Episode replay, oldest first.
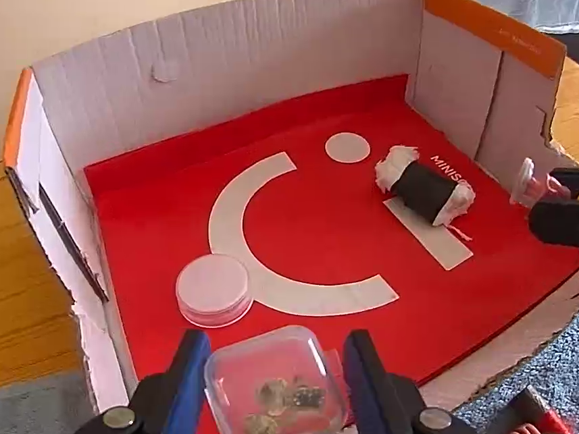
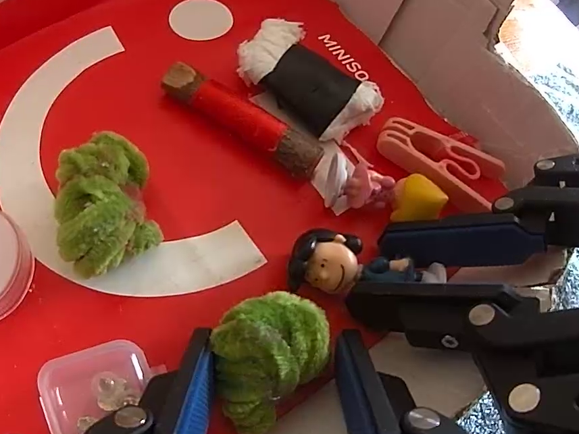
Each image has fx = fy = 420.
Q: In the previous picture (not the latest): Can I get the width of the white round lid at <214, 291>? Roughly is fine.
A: Approx. 4 cm
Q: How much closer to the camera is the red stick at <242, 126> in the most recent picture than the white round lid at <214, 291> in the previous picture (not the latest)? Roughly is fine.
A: 5 cm
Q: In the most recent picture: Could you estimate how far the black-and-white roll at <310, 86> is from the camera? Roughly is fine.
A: Approx. 16 cm
